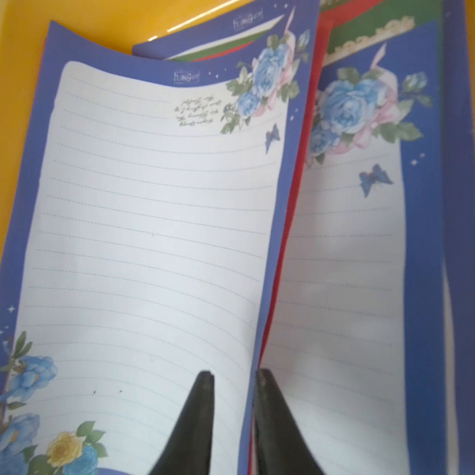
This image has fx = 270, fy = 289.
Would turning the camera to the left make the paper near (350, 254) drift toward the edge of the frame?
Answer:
Yes.
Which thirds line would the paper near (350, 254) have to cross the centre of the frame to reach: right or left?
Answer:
Left.
